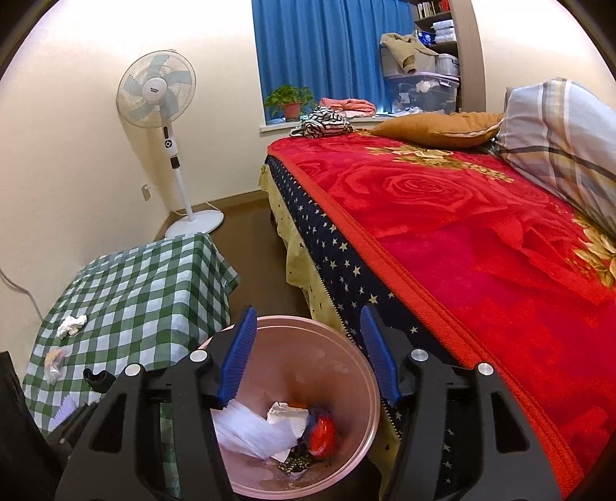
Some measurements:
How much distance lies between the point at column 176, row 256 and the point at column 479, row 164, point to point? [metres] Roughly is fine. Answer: 0.79 metres
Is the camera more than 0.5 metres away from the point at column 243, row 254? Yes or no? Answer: yes
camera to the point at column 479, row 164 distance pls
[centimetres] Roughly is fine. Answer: 47 centimetres
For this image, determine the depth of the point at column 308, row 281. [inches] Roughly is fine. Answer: 20 inches
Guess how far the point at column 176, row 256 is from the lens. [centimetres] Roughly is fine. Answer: 47 centimetres
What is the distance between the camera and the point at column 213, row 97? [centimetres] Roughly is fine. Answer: 115 centimetres
